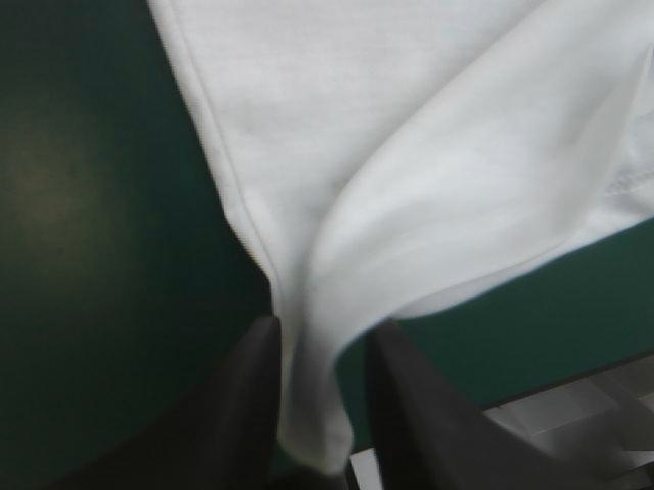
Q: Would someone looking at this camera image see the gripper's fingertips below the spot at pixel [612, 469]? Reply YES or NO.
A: NO.
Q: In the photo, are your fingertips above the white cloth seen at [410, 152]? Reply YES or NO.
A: NO.
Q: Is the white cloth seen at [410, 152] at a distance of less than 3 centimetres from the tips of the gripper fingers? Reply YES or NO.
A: NO.
